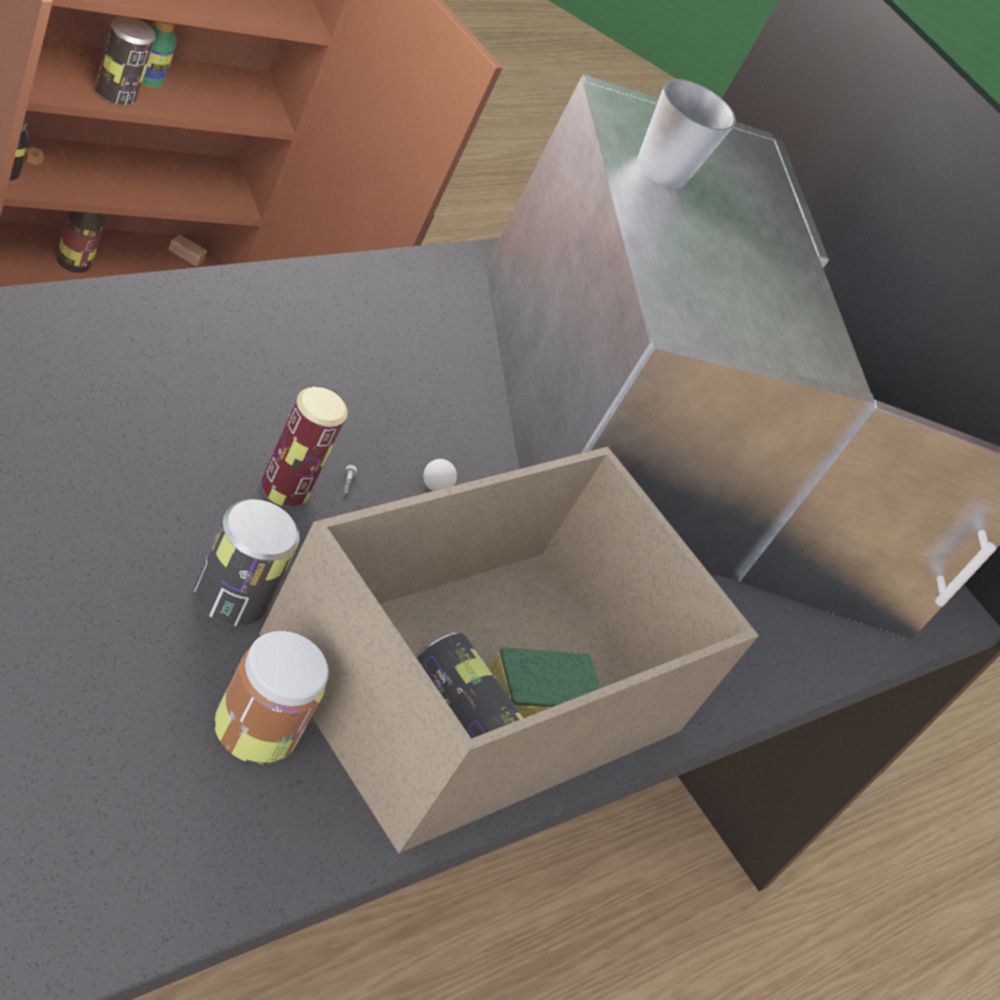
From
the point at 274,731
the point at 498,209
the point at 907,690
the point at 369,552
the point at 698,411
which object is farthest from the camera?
the point at 498,209

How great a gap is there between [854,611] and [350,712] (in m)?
0.725

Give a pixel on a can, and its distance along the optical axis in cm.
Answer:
(303,447), 163.6 cm

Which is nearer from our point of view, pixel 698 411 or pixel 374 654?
pixel 374 654

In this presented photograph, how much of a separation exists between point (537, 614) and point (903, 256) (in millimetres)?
726

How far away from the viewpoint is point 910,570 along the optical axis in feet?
6.178

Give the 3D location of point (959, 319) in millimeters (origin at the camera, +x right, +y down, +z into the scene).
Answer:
(575, -226, 2026)

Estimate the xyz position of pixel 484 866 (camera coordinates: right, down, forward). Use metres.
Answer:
(-0.022, 0.522, 2.304)

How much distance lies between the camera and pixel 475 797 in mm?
1472

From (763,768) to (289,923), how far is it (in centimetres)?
119.0

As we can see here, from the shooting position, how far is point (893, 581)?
74.69 inches

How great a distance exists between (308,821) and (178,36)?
1.603 meters

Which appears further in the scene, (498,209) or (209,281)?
(498,209)

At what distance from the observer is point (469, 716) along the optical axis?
5.042ft

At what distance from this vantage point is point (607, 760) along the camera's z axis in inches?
64.40

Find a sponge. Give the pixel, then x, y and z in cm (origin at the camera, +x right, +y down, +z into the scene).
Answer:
[543,677], at (4.4, 17.8, 162.5)

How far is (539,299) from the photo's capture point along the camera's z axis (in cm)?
193.5

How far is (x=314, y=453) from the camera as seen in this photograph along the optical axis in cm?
164.3

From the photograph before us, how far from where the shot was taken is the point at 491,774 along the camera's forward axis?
144.6 centimetres
